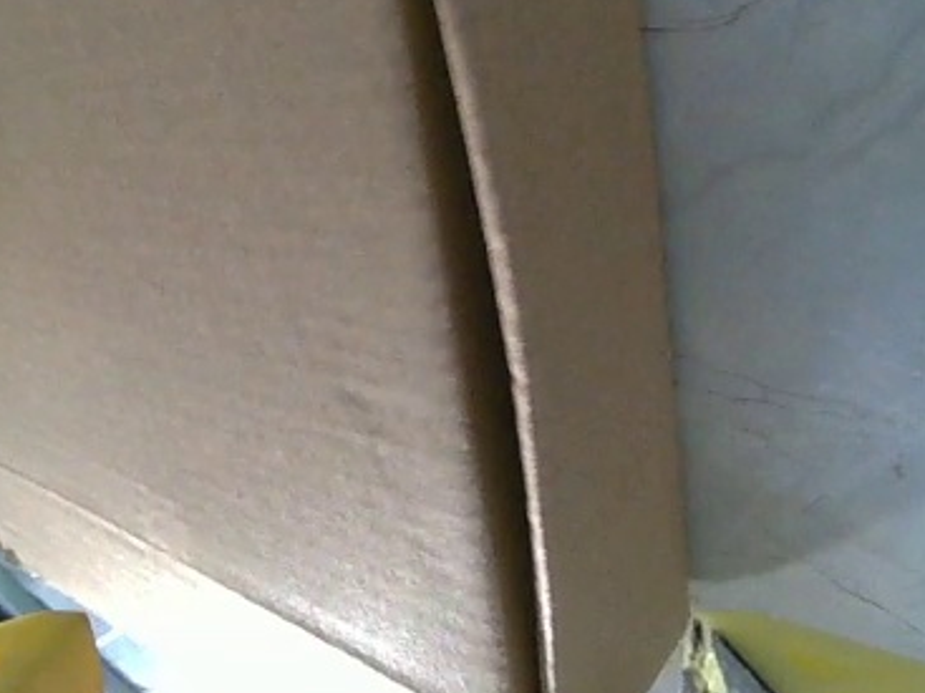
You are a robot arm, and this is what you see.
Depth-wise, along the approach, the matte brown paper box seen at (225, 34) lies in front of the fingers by 2.5 inches.
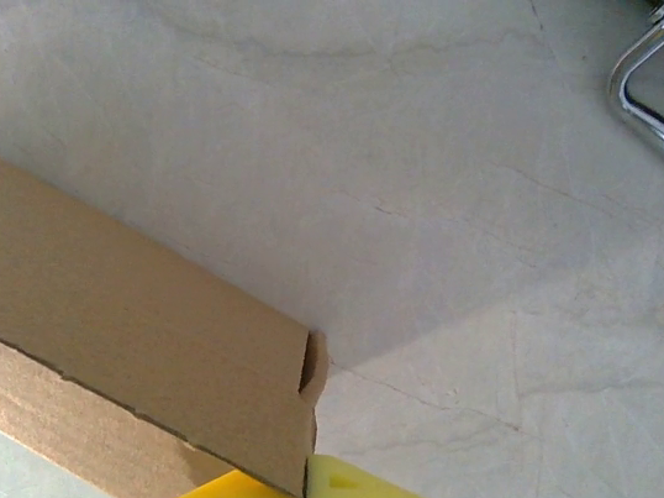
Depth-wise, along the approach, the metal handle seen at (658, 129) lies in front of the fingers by 6.2 inches.
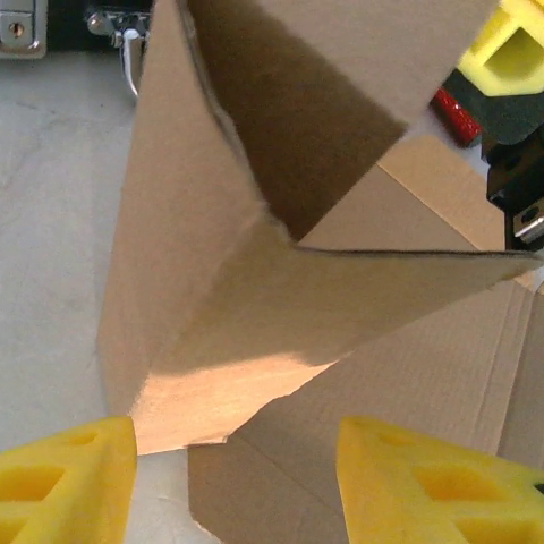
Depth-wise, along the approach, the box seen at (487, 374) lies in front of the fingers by 4.7 inches.
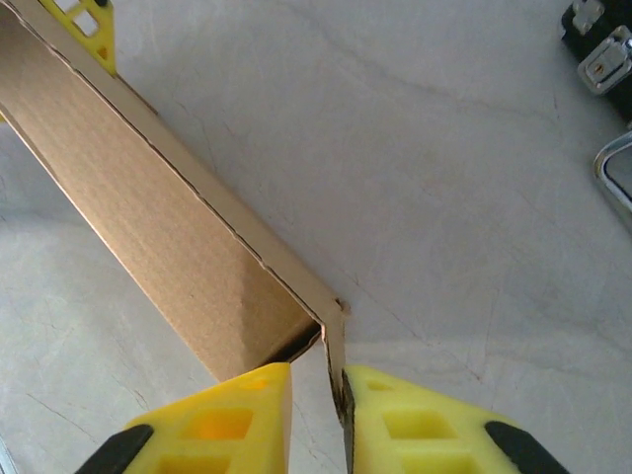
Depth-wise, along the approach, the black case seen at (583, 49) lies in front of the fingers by 8.8 inches.
